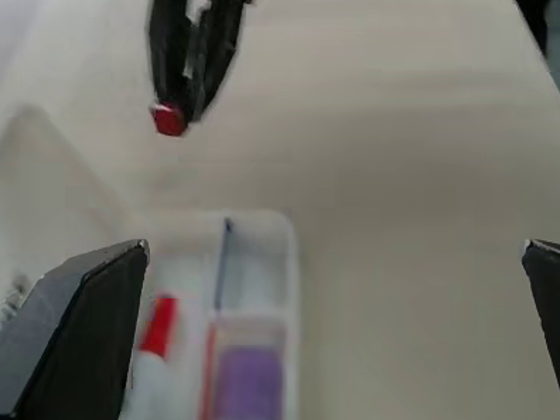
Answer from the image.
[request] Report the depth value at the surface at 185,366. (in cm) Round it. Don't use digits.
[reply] twenty-five centimetres
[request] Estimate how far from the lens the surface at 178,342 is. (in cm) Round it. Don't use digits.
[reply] twenty-six centimetres
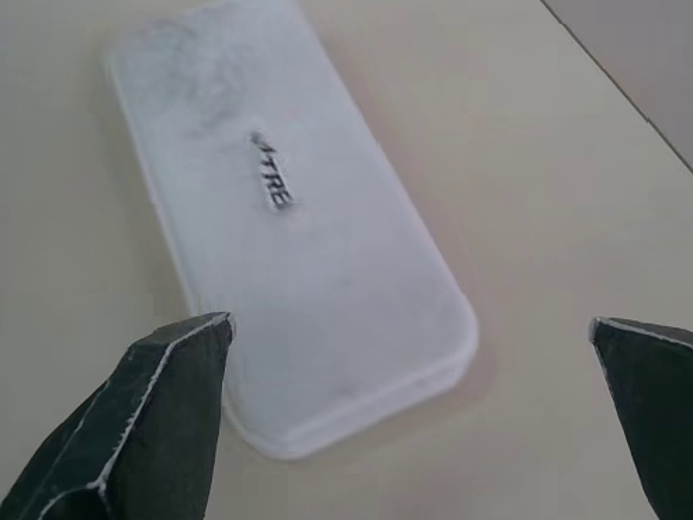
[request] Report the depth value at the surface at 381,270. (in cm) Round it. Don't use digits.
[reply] twenty-one centimetres
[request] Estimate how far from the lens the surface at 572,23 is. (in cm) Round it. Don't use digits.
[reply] twenty-nine centimetres
